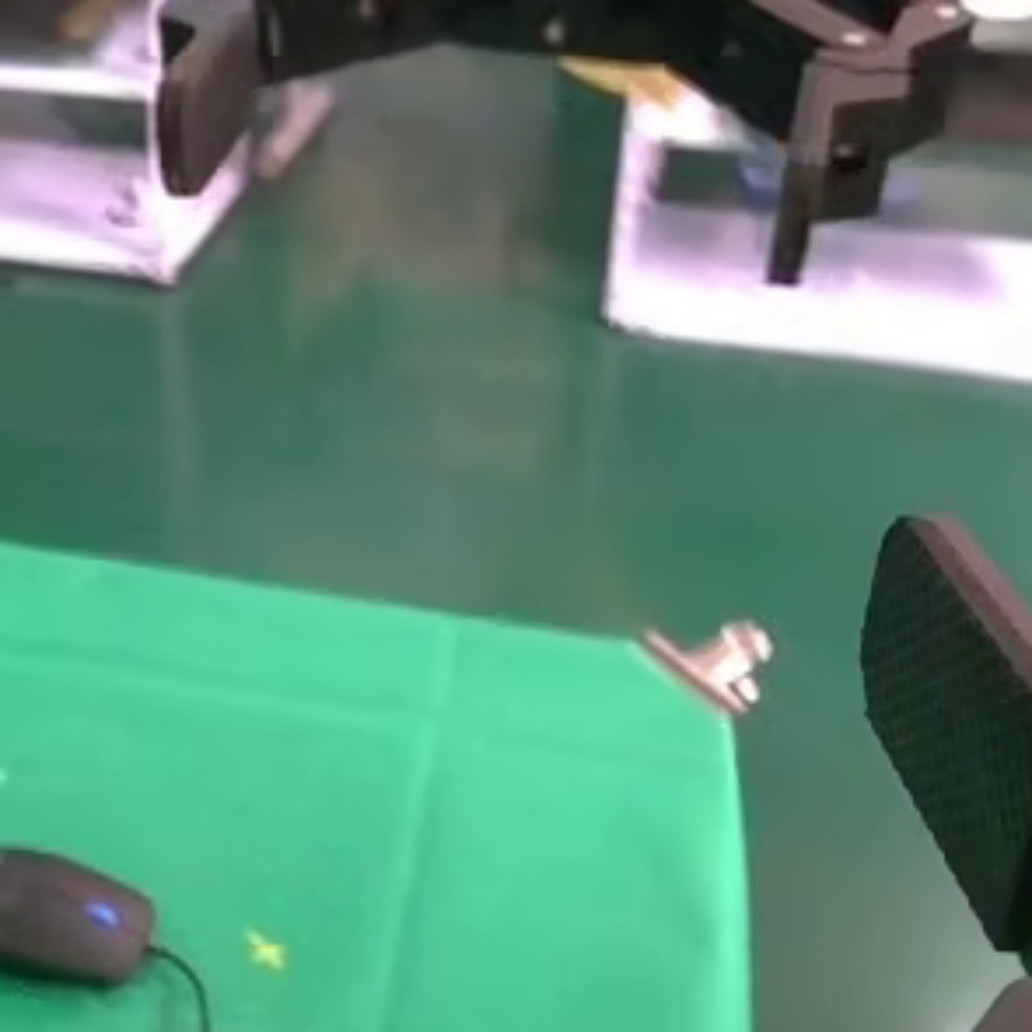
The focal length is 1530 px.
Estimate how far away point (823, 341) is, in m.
2.243
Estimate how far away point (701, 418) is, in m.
2.118
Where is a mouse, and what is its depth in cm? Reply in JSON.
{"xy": [36, 918], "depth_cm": 64.6}
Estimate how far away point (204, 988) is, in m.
0.646
